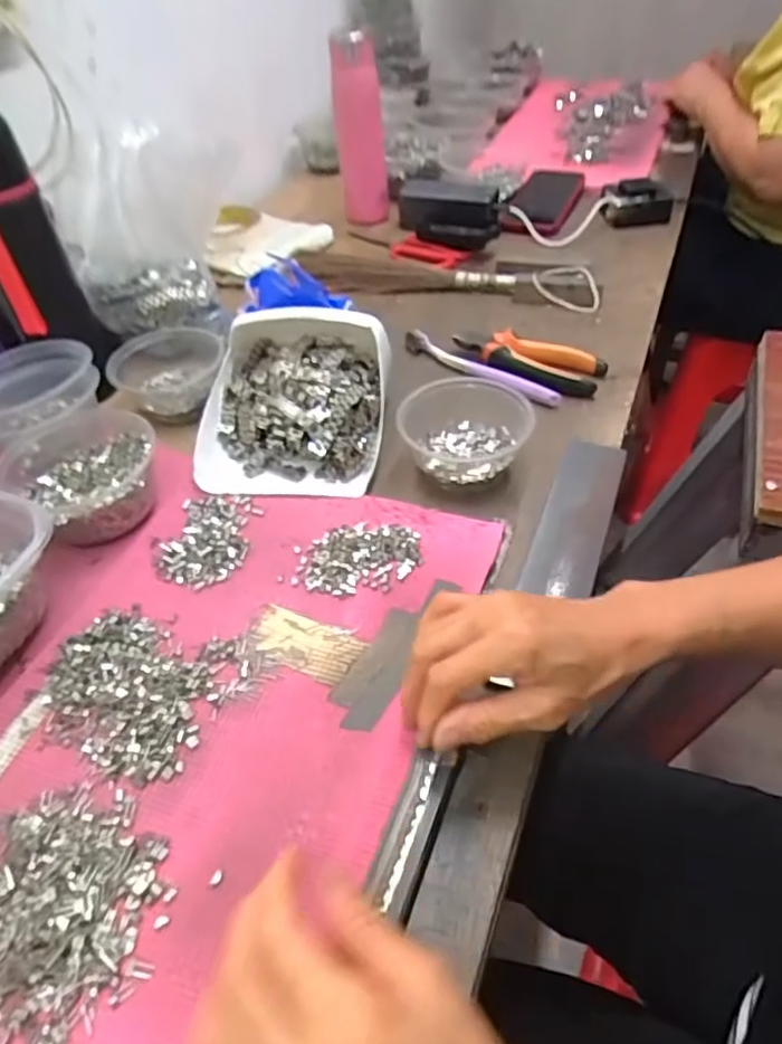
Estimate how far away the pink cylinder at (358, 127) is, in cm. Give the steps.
Edges: (349, 29), (365, 226)
Actual size parallel to the image plane ≈ 25.9 cm
Size in pixels = √((365 - 349)² + (226 - 29)²) = 198 px
Focal length ≈ 660 px
Depth = focal length × actual size / size in pixels = 660 × 25.9 / 198 = 86.3 cm
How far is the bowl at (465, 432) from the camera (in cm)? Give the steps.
Edges: (396, 424), (536, 424)
Actual size parallel to the image plane ≈ 11.6 cm
Size in pixels = 536 - 396 = 140 px
Depth = focal length × actual size / size in pixels = 660 × 11.6 / 140 = 54.7 cm
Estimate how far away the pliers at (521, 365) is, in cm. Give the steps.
Edges: (453, 336), (597, 388)
Actual size parallel to the image plane ≈ 14.9 cm
Size in pixels = √((597 - 453)² + (388 - 336)²) = 153 px
Depth = focal length × actual size / size in pixels = 660 × 14.9 / 153 = 64.3 cm
